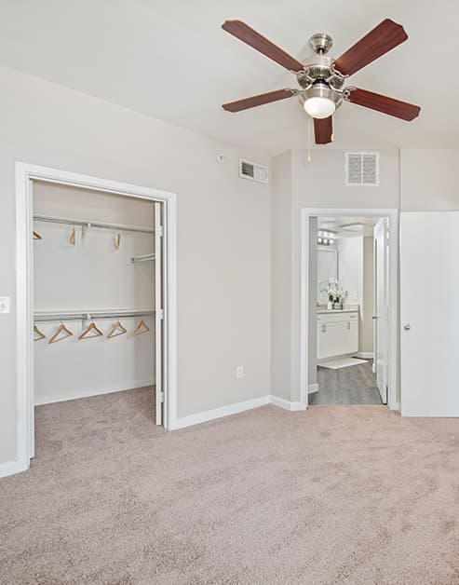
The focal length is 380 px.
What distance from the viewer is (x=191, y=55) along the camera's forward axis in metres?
2.31

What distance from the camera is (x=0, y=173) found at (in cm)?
250

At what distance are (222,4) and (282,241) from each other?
7.85ft

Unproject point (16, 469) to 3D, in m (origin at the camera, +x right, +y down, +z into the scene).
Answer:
(-1.46, 1.20, 2.59)

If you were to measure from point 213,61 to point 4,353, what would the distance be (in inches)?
91.9

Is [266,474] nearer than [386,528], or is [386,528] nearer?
[386,528]

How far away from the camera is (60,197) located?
4.26 metres

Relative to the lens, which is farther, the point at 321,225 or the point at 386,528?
the point at 321,225

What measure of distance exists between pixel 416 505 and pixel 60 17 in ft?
11.0

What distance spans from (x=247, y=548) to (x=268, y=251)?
2.86 metres

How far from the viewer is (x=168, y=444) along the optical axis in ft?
10.1

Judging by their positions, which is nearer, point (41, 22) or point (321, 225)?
point (41, 22)

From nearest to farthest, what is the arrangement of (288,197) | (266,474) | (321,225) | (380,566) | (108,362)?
(380,566)
(266,474)
(288,197)
(108,362)
(321,225)

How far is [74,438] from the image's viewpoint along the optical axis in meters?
3.22

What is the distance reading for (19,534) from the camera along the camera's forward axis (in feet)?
6.44

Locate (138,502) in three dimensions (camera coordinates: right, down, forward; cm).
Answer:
(-54, 125, 226)

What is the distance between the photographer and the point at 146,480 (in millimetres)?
2520

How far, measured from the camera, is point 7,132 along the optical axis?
8.30ft

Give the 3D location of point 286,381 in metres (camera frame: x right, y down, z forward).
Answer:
(0.60, 0.94, 3.99)

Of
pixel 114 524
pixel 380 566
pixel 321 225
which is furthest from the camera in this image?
pixel 321 225

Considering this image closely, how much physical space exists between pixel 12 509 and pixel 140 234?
11.1 ft

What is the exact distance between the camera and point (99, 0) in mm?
1885

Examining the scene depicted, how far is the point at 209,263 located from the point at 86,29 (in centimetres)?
203
